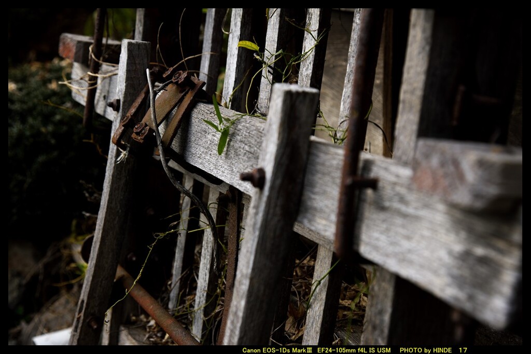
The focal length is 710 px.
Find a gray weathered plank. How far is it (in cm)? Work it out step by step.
Pixel: (110, 208)
Edge pixels: (87, 342), (140, 42)
Size in the image = sqrt((140 - 87)**2 + (342 - 42)**2) = 305 px
Actual size ~ 63.7 cm
Distance = focal length * actual size / size in the image = 710 * 63.7 / 305 = 148.3 cm
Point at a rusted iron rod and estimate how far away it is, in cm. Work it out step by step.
Pixel: (357, 127)
Edge pixels: (340, 257), (372, 8)
Size in the image = sqrt((372 - 340)**2 + (257 - 8)**2) = 251 px
Actual size ~ 31.7 cm
Distance = focal length * actual size / size in the image = 710 * 31.7 / 251 = 89.7 cm
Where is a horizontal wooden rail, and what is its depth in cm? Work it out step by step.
Pixel: (385, 216)
Edge pixels: (72, 72), (518, 283)
Size in the image = sqrt((518 - 72)**2 + (283 - 72)**2) = 493 px
Actual size ~ 58.8 cm
Distance = focal length * actual size / size in the image = 710 * 58.8 / 493 = 84.7 cm
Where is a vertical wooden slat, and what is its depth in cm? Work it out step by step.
Pixel: (328, 259)
Edge pixels: (317, 344), (357, 9)
Size in the image = sqrt((357 - 317)**2 + (344 - 9)**2) = 337 px
Actual size ~ 54.5 cm
Distance = focal length * actual size / size in the image = 710 * 54.5 / 337 = 114.8 cm
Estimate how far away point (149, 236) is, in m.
1.66
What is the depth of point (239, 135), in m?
1.09
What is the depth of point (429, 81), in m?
0.83
